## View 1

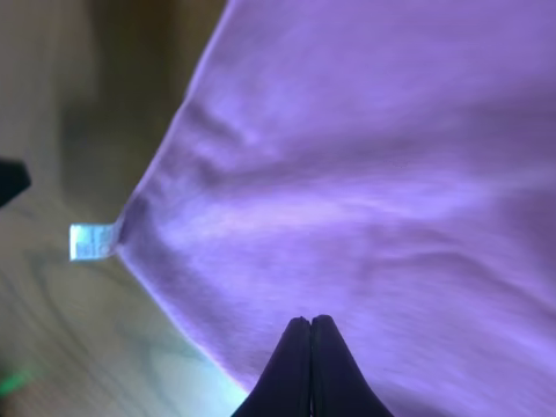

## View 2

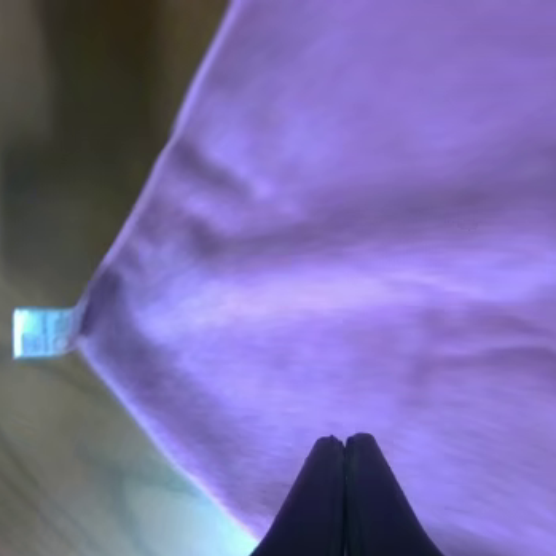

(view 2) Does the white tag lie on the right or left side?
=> left
